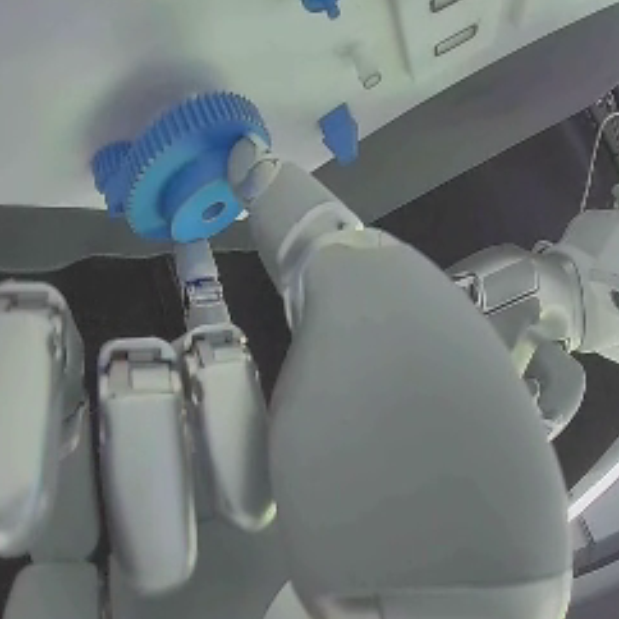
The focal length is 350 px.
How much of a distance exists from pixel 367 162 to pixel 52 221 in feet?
0.860

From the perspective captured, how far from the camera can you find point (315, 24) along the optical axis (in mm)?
119

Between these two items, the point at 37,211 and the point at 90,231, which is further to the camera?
the point at 90,231

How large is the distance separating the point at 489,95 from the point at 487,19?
145 millimetres

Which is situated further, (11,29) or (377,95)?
(377,95)

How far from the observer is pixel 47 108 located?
8.8 centimetres

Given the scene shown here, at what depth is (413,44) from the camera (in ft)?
0.471

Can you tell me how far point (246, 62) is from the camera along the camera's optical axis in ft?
0.406

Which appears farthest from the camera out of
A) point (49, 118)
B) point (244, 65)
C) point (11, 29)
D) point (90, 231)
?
point (90, 231)

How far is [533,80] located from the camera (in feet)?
0.848

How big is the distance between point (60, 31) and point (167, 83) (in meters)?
0.047

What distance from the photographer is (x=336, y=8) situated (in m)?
0.089

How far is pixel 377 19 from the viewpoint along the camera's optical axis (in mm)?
129

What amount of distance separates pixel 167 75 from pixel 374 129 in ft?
0.570

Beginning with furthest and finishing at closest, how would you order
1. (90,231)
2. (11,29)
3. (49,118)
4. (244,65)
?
(90,231)
(244,65)
(49,118)
(11,29)

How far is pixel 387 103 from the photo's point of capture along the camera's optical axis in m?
0.211

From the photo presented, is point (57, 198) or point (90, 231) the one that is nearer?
point (57, 198)

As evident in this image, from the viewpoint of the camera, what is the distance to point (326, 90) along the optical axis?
0.169m

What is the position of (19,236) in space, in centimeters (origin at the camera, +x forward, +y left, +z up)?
(13.9, 15.2, 3.0)

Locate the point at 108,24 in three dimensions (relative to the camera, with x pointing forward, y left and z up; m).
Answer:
(0.076, 0.057, 0.067)

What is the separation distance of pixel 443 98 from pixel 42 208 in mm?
270

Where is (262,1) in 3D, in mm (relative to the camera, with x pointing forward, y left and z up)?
(98, 15, 83)

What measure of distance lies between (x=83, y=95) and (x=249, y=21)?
6.2 cm
